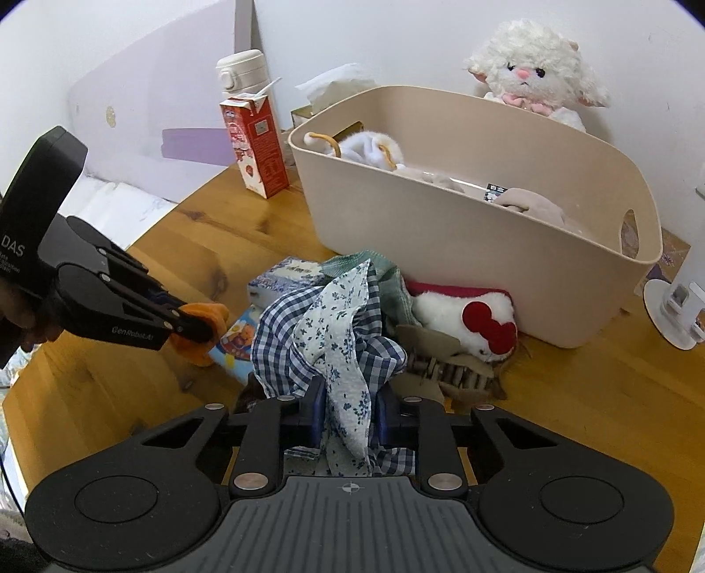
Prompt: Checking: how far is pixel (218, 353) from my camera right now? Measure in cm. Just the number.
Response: 23.2

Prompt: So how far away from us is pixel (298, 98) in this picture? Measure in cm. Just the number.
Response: 54.3

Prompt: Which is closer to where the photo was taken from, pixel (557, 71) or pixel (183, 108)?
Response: pixel (557, 71)

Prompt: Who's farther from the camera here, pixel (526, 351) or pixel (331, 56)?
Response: pixel (331, 56)

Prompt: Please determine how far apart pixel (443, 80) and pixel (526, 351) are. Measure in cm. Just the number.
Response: 39.9

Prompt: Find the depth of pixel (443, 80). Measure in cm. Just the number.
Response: 38.9

